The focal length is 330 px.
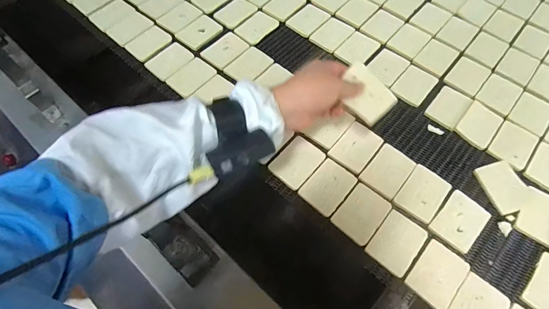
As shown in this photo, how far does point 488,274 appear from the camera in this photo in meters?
0.45

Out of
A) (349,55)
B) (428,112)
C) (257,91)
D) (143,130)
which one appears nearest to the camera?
(143,130)

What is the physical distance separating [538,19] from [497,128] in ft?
1.02

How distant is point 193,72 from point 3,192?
1.309ft

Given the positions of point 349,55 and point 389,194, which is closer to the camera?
point 389,194

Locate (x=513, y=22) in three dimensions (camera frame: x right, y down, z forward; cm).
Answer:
(48.4, -26.7, 67.3)

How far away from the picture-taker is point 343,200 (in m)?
0.49

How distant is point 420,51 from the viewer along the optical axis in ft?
2.08

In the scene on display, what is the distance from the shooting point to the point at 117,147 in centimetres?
32.5

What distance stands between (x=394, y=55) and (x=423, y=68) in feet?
0.19

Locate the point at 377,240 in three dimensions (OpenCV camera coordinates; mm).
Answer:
(143, 119, 461)

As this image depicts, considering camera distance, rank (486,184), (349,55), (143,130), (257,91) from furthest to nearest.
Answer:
(349,55) → (486,184) → (257,91) → (143,130)

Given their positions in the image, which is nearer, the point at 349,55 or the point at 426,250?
the point at 426,250

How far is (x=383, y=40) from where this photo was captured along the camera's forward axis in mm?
643

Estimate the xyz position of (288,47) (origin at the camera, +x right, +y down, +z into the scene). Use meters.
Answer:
(0.027, -0.204, 0.634)

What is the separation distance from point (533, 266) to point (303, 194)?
0.33m

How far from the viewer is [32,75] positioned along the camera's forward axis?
0.84 m

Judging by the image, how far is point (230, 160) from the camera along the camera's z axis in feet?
1.15

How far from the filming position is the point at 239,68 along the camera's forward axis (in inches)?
23.94

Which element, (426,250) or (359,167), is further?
(359,167)

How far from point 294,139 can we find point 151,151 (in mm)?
252

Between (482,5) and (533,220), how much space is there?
1.511 feet

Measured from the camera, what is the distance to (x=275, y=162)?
0.51 m
